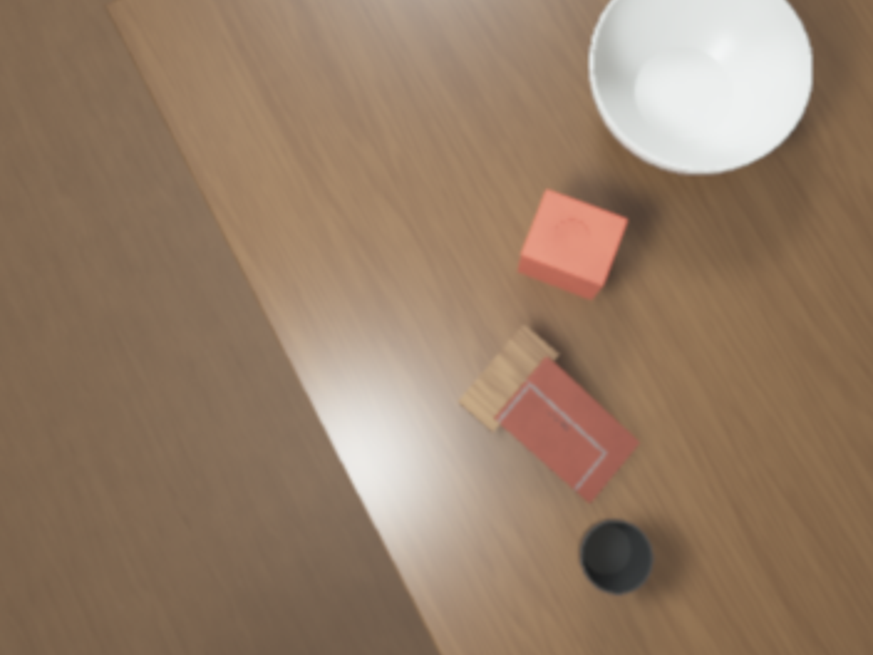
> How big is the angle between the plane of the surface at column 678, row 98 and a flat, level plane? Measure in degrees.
0 degrees.
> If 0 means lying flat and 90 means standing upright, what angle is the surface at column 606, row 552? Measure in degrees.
0 degrees.
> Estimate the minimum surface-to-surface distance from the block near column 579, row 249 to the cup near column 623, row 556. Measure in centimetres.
17.8 cm.
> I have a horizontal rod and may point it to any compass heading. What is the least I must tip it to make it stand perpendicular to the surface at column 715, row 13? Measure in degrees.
42 degrees.
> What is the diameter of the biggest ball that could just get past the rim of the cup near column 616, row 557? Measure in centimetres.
5.2 cm.
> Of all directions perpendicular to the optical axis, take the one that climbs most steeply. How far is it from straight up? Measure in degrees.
83 degrees.
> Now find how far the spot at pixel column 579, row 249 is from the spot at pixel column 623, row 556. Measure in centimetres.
25.4 cm.
